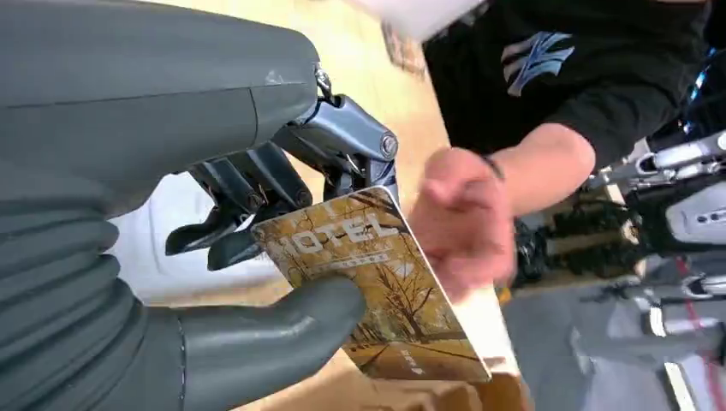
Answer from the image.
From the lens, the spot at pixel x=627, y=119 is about 519mm away.
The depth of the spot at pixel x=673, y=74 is 536mm.
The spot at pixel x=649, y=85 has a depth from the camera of 536mm.
